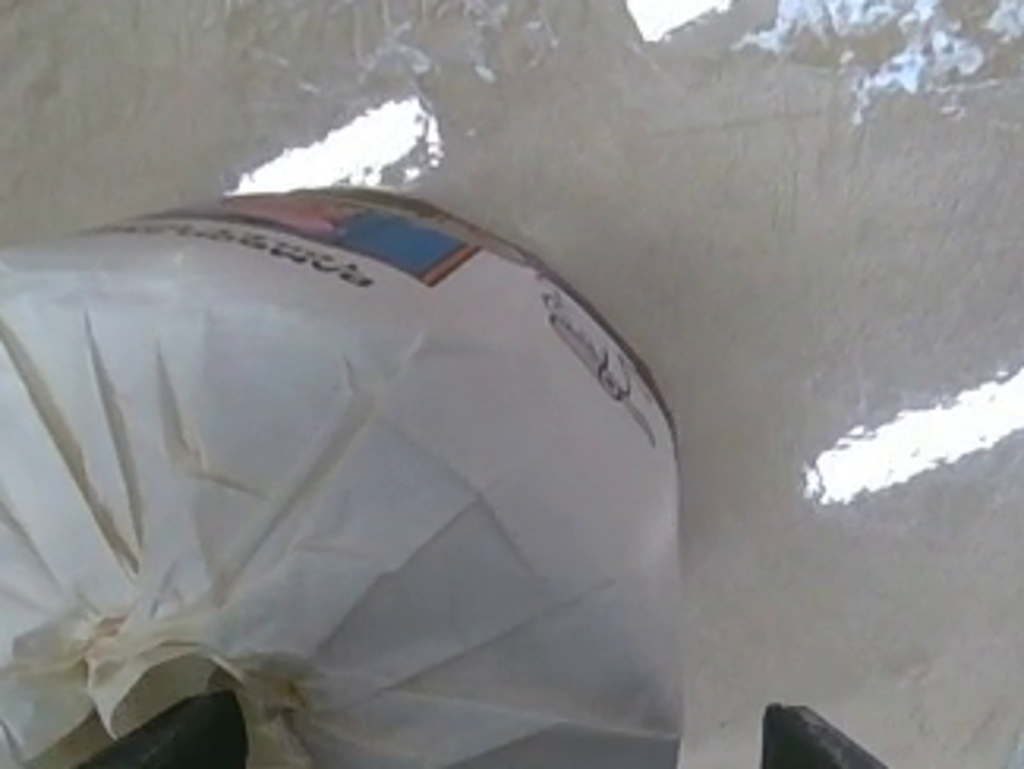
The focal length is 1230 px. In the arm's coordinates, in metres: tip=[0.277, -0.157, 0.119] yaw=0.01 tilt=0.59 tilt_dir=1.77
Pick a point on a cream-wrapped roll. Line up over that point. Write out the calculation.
Cream-wrapped roll: at (310, 455)
Spot straight below the gripper: (497, 723)
Offset right in the image: about -0.019 m
Offset up in the image: about 0.034 m
Image right, in the arm's axes = (cos(yaw), sin(yaw)) = (cos(0.01), sin(0.01)) = (1.000, 0.010)
Image up, in the arm's axes = (-sin(yaw), cos(yaw)) = (-0.010, 1.000)
Move = offset right * image right + offset up * image up = -0.019 * (1.000, 0.010) + 0.034 * (-0.010, 1.000) = (-0.019, 0.034) m
New position = tip + move = (0.277, -0.157) + (-0.019, 0.034) = (0.258, -0.123) m
Distance to move = sqrt((-0.019)^2 + 0.034^2) = 0.039 m
Lined up before the move (within 0.02 m)? 0.039 >= 0.02, so no
